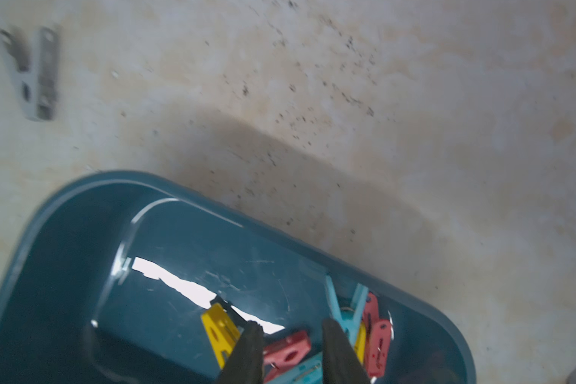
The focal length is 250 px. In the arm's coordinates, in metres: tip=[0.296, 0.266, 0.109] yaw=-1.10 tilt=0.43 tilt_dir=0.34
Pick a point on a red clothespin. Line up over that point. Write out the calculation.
Red clothespin: pixel (285, 353)
Spot straight below the gripper: (288, 246)
Error right in the image: about -0.002 m
Error up in the image: about -0.068 m
Image right, in the arm's axes = (cos(yaw), sin(yaw)) = (cos(-1.10), sin(-1.10)) = (0.454, -0.891)
Image up, in the arm's axes = (-sin(yaw), cos(yaw)) = (0.891, 0.454)
Move = error right * image right + error up * image up = -0.002 * (0.454, -0.891) + (-0.068) * (0.891, 0.454) = (-0.061, -0.029) m
New position = tip + move = (0.296, 0.266) + (-0.061, -0.029) = (0.235, 0.237) m
Distance to move = sqrt((-0.061)^2 + (-0.029)^2) = 0.068 m
Lined up to begin with (within 0.02 m)? 0.068 >= 0.02, so no
